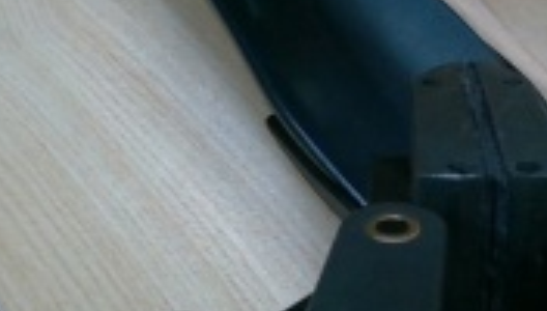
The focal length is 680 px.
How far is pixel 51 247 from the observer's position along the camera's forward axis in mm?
163

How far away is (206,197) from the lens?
0.523ft

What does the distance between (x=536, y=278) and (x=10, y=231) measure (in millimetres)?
127

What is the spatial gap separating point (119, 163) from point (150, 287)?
0.032 meters

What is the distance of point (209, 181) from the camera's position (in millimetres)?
161

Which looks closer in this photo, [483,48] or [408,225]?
[408,225]

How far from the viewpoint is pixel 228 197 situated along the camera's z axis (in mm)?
158

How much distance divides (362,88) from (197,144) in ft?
0.141

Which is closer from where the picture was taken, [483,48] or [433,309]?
[433,309]

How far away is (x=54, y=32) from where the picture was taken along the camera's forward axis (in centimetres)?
19.4

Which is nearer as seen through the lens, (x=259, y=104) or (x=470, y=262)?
(x=470, y=262)

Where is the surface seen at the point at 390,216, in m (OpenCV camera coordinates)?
(0.012, 0.006, 0.071)

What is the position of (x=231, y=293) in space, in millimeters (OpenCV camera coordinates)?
(-8, 28, 147)

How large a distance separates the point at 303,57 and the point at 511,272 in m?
0.095

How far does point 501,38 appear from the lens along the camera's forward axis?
0.160m

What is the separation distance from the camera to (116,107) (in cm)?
17.7

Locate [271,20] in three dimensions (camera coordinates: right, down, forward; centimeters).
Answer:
(0.0, -3.3, 16.7)

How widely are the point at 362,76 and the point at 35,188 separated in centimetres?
8.0

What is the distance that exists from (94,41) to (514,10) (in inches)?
4.37

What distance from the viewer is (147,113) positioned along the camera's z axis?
174 mm

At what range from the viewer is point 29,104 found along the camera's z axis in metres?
0.184
